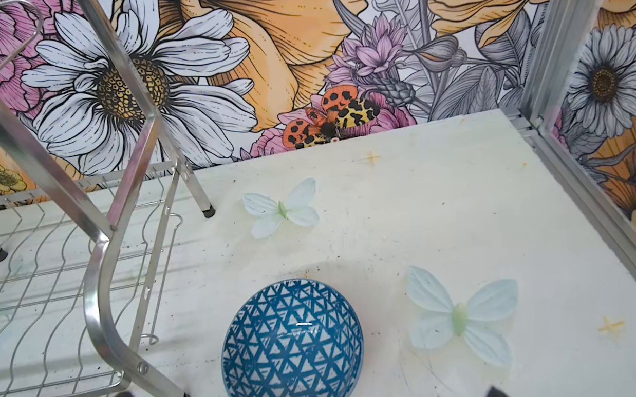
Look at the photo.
Is the spot at column 278, row 301 more than 0.6 metres from where the picture was taken? Answer yes or no. no
What distance separates the spot at column 312, row 218 from the camera in metres? Answer in a sentence. The spot at column 312, row 218 has a depth from the camera of 0.439 metres.
What's the range from the camera to the spot at column 281, row 68 in metres? Answer in a sentence. The camera sees the spot at column 281, row 68 at a depth of 0.476 metres.
Work out how far the spot at column 610, row 157 is from the camera's viewpoint. (Unit: metres) Answer in a sentence. The estimated depth of the spot at column 610, row 157 from the camera is 0.439 metres.
